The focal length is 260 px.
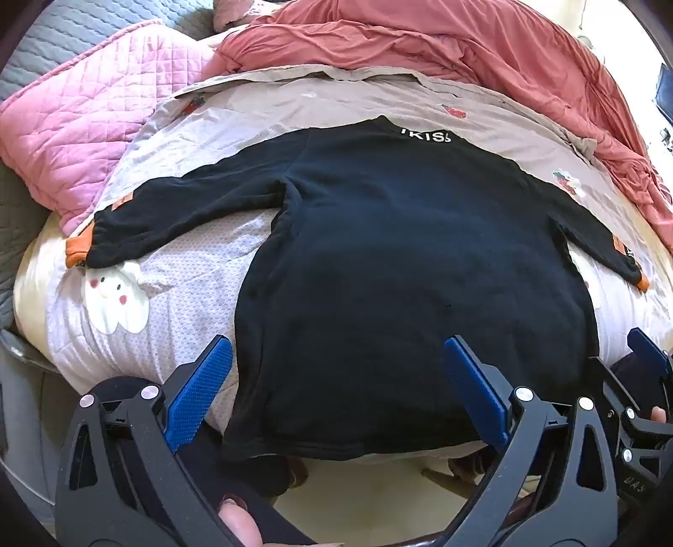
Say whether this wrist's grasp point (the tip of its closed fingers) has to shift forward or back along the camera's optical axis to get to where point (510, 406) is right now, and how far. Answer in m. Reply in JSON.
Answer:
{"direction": "back", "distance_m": 0.072}

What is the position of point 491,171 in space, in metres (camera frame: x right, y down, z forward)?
(0.247, -0.154, 0.335)

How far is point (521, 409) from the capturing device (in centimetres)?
5.5

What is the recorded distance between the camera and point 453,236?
0.842ft

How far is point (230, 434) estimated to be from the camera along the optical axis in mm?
159

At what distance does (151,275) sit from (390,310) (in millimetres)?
240

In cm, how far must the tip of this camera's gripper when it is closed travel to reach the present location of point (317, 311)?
7.5

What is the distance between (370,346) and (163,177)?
0.337 meters

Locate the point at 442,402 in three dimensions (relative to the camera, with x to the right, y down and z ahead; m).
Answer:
(0.086, 0.108, 0.177)

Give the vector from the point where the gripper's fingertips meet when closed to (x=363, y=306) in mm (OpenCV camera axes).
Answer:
(23, -4, 78)

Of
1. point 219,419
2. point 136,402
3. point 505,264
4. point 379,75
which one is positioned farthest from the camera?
point 379,75

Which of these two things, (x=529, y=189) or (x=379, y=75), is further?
(x=379, y=75)

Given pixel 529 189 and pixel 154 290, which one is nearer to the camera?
pixel 154 290

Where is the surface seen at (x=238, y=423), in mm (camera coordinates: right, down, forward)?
(-74, 119, 162)

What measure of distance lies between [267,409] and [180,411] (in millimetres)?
128

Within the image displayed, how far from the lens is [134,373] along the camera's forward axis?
0.619 feet

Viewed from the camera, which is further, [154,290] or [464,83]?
[464,83]

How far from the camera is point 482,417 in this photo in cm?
6.8

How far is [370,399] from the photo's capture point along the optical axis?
18.0cm

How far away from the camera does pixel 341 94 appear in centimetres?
44.8

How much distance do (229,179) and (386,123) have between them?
26.2 cm

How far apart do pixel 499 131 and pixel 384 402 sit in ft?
1.870

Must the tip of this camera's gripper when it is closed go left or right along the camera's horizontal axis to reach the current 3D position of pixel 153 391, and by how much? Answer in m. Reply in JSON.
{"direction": "left", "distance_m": 0.059}

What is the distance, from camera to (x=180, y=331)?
7.84 inches

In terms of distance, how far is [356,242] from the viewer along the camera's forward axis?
240 millimetres

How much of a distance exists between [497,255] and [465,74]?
0.647 m

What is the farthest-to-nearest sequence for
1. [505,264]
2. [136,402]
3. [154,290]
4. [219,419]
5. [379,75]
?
[379,75]
[505,264]
[154,290]
[219,419]
[136,402]
